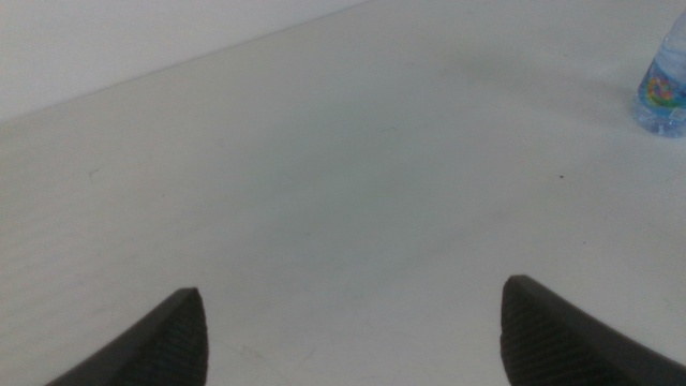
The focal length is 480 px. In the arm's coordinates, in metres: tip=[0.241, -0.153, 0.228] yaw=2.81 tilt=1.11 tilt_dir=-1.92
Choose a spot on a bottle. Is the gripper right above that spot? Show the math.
Bottle: at (660, 95)
Where the gripper would land: below the picture
Error right in the picture: about 0.276 m
Error up in the picture: about 0.285 m
Picture right, in the arm's axes = (cos(yaw), sin(yaw)) = (cos(2.81), sin(2.81)) = (-0.946, 0.326)
Picture up, in the arm's axes = (-sin(yaw), cos(yaw)) = (-0.326, -0.946)
Move = error right * picture right + error up * picture up = 0.276 * (-0.946, 0.326) + 0.285 * (-0.326, -0.946) = (-0.354, -0.180) m
Goal = tip + move = (0.241, -0.153) + (-0.354, -0.180) = (-0.113, -0.333) m
Length of the move = sqrt((-0.354)^2 + (-0.180)^2) = 0.397 m
Lined up (within 0.02 m)? 0.397 >= 0.02, so no
